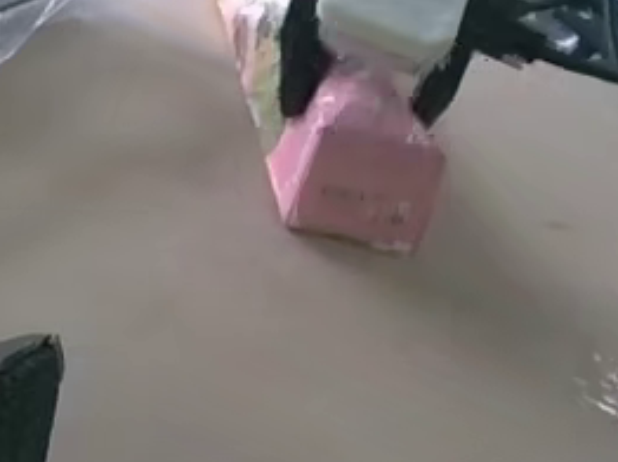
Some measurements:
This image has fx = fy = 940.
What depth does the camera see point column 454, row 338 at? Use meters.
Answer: 0.325
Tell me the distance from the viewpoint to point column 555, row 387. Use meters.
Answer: 0.321
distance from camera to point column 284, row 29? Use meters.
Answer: 0.350
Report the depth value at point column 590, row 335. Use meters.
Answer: 0.359
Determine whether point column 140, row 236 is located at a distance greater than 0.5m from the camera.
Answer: no
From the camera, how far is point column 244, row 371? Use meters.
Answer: 0.272
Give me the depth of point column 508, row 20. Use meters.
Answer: 0.346
